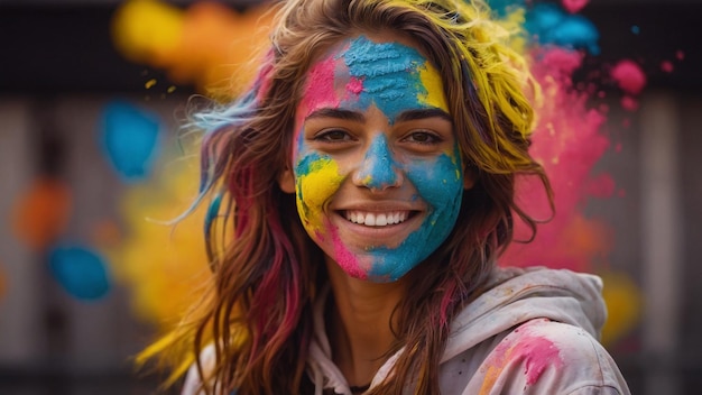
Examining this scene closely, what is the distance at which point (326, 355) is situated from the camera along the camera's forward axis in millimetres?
2562

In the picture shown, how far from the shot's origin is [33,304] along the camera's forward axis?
8.25 metres

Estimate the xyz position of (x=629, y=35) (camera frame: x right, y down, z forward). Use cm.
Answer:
(169, -98, 627)

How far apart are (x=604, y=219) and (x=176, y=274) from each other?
10.7ft

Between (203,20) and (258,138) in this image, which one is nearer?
(258,138)

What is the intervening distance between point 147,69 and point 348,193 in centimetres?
583

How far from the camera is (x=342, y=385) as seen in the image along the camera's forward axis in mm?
2475

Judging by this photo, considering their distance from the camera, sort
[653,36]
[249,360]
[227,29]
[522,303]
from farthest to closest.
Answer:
[227,29]
[653,36]
[249,360]
[522,303]

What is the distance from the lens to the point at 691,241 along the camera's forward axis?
8.02 metres

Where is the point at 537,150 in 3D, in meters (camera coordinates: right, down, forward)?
(0.49, -0.12, 2.74)

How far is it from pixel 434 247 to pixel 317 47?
531 millimetres

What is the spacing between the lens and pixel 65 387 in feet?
26.2

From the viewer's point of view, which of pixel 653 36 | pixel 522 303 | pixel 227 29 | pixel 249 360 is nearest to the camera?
pixel 522 303

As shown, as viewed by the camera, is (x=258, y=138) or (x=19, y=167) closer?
(x=258, y=138)

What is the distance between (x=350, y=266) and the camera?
2.31 meters

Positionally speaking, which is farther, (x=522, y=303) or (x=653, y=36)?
(x=653, y=36)

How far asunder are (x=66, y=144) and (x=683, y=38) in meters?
4.74

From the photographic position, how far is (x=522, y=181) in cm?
262

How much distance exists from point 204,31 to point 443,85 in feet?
18.3

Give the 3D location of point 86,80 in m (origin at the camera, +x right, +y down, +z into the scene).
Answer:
(-2.04, -0.91, 8.02)

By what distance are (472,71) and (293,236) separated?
2.13 feet

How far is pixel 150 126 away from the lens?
780 cm

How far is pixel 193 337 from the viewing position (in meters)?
2.86
